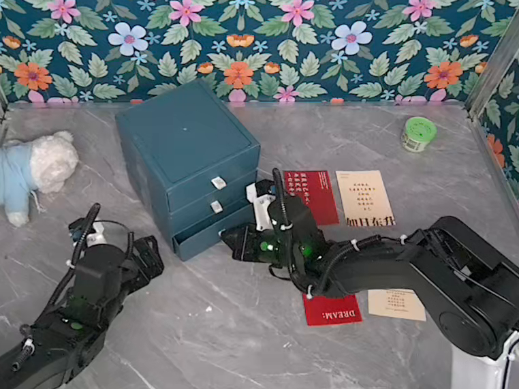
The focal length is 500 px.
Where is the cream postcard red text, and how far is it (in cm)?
(364, 196), 106.0 cm
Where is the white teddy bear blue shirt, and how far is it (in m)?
(9, 176), 0.993 m
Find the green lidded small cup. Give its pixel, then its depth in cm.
(419, 131), 111.4 cm
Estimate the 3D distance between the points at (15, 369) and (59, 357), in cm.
6.5
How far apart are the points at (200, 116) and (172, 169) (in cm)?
12.9
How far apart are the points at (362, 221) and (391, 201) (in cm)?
8.3
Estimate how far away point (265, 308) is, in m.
0.908
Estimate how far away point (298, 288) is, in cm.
76.4
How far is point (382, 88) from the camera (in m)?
1.230
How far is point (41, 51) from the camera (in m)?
1.141
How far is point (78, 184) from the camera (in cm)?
107.9
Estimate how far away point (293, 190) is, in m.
1.066
